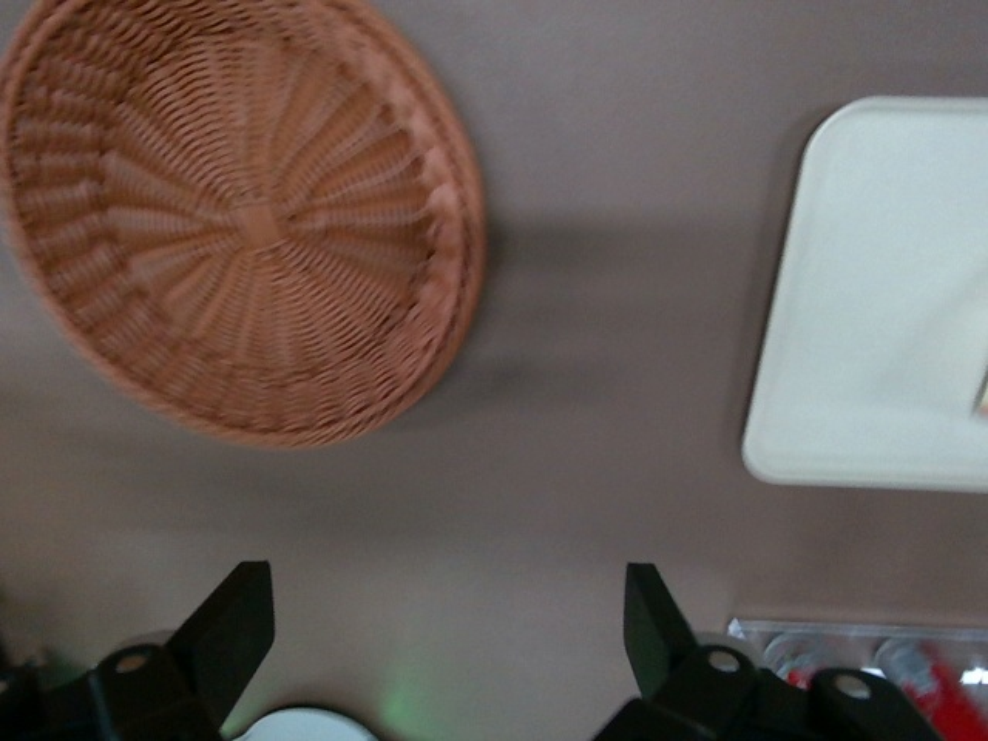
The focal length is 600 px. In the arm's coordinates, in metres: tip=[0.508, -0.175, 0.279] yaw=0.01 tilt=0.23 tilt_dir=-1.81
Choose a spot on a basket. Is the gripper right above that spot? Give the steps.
Basket: pixel (241, 178)
Spot straight below the gripper: (500, 301)
Gap right in the image ~ -0.164 m
Gap up in the image ~ 0.085 m
Image right, in the arm's axes = (cos(yaw), sin(yaw)) = (cos(0.01), sin(0.01)) = (1.000, 0.010)
Image up, in the arm's axes = (-sin(yaw), cos(yaw)) = (-0.010, 1.000)
Move = gap right * image right + gap up * image up = -0.164 * (1.000, 0.010) + 0.085 * (-0.010, 1.000) = (-0.165, 0.083) m
Target = tip + move = (0.508, -0.175) + (-0.165, 0.083) = (0.343, -0.092) m
Distance to move = sqrt((-0.165)**2 + 0.083**2) = 0.185 m
Lined up (within 0.02 m)? 0.185 >= 0.02, so no
